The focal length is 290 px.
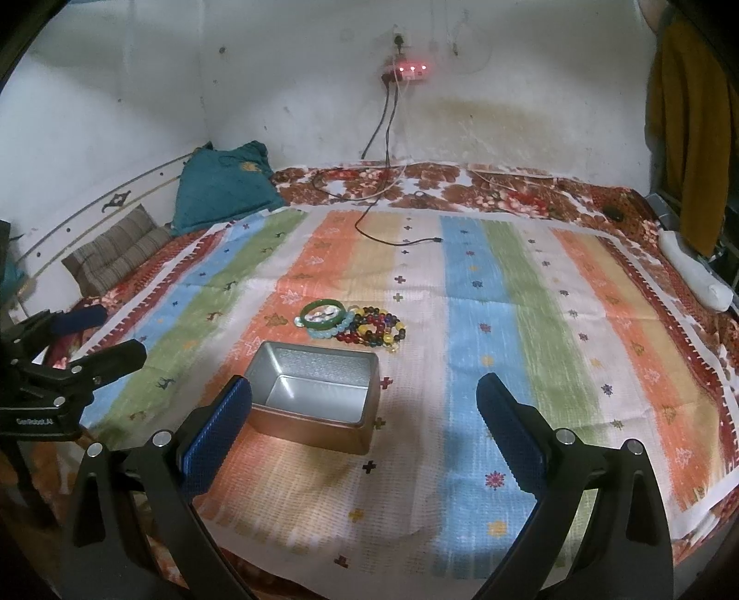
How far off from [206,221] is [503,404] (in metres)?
0.975

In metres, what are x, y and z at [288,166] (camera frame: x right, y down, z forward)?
(-0.357, -0.604, 1.133)

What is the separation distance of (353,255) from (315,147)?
0.748 meters

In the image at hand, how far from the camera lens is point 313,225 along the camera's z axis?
73.8 cm

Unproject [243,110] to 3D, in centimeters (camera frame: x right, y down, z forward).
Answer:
(-57.1, -87.6, 98.5)

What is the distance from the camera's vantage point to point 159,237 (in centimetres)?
73.2

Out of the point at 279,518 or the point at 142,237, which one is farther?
the point at 142,237

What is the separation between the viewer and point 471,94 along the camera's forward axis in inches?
31.27

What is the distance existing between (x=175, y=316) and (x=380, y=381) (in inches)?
16.50

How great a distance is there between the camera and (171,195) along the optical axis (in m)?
0.920

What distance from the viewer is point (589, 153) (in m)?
0.771

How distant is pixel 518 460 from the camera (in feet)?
0.232

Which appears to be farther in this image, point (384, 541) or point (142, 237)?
point (142, 237)

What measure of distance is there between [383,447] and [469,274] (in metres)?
0.366

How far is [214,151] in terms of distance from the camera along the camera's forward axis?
102.8cm

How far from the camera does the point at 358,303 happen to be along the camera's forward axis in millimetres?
474

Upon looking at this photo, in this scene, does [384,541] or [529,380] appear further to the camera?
[529,380]
